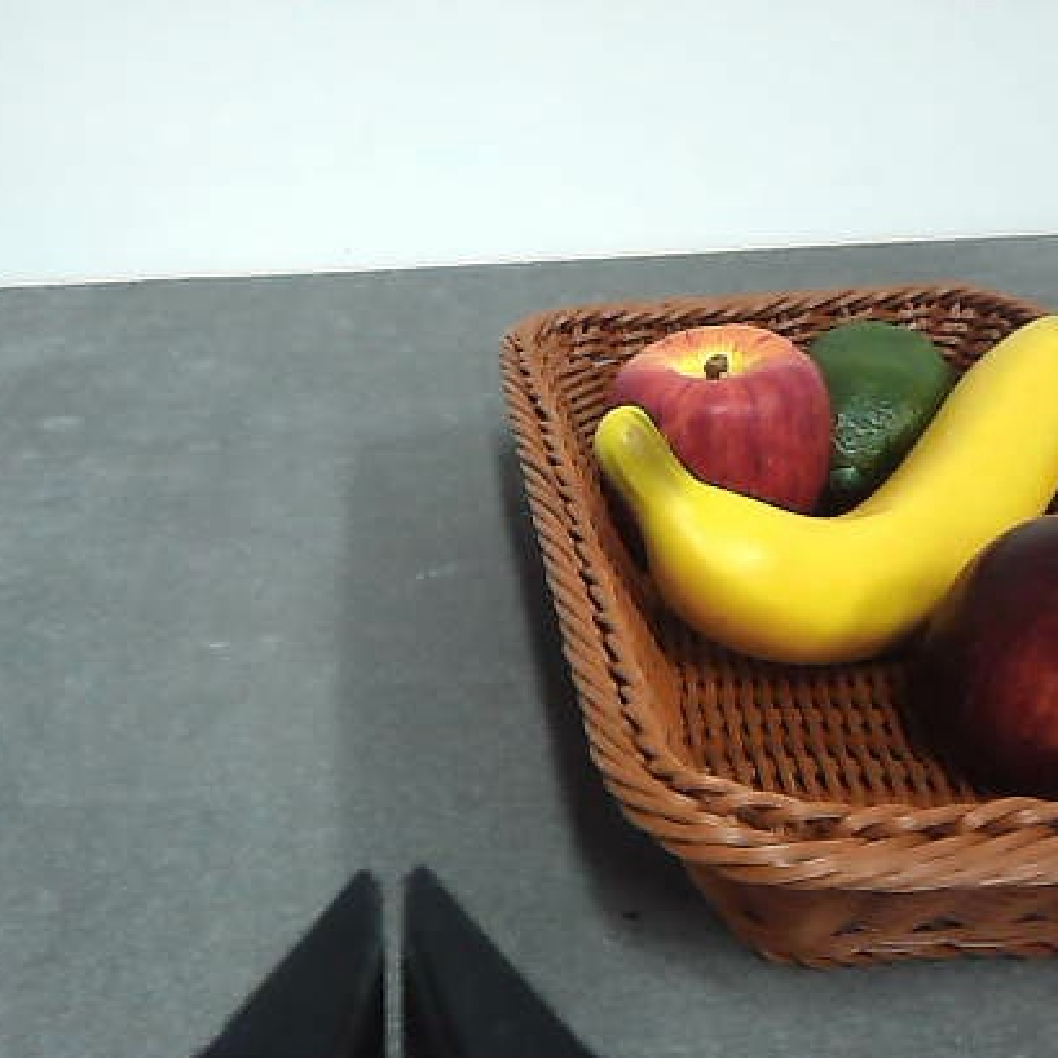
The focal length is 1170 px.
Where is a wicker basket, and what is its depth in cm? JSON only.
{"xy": [816, 821], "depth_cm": 20.5}
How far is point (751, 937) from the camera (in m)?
0.250
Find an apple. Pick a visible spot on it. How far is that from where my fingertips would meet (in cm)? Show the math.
Where the fingertips would meet: at (404, 904), depth ≈ 12.3 cm
Apple: at (733, 394), depth ≈ 33.6 cm
Ahead = object depth - fingertip depth = 33.6 - 12.3 = 21.3 cm
Right of the fingertips ≈ 9.6 cm
Down from the fingertips ≈ -9.5 cm
Total distance = √(ahead² + right² + down²) = √(21.3² + 9.6² + (-9.5)²) = 25.2 cm
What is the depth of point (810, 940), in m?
0.239
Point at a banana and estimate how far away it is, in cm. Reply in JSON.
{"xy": [792, 588], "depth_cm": 29.8}
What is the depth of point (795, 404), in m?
0.338
